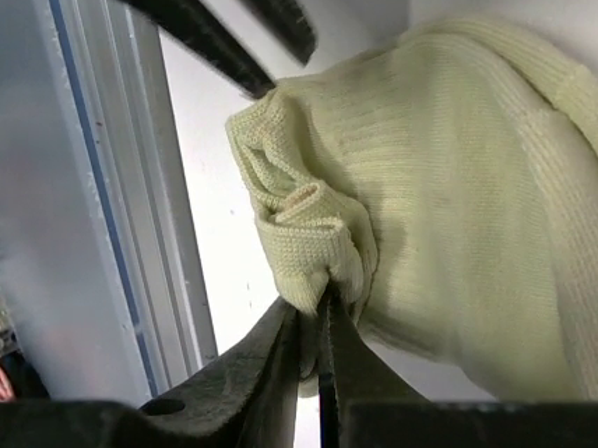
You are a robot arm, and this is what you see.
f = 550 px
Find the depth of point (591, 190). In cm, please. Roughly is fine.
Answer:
around 8 cm
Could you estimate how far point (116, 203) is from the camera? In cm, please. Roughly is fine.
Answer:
around 28 cm
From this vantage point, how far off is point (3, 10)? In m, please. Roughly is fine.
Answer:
around 0.32 m
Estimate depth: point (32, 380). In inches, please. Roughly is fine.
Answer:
around 27 in
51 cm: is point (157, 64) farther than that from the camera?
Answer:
nope
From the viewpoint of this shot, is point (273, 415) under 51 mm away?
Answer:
nope
